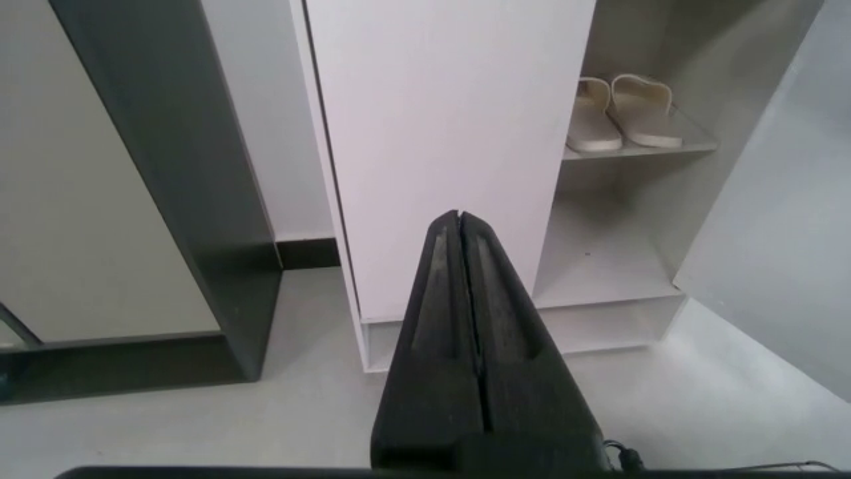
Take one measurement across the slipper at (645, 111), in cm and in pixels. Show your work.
Real size ≈ 8.2 cm
Opposite edges: (608, 111), (669, 111)
Size in pixels = 669 - 608 = 61 px
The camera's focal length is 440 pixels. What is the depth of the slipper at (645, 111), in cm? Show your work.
Depth = focal length * real size / size in pixels = 440 * 8.2 / 61 = 59.1 cm
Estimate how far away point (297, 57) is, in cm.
62.4
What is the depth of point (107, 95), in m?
0.378
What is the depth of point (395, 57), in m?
0.375
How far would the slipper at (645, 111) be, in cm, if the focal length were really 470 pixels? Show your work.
Depth = focal length * real size / size in pixels = 470 * 8.2 / 61 = 63.2 cm
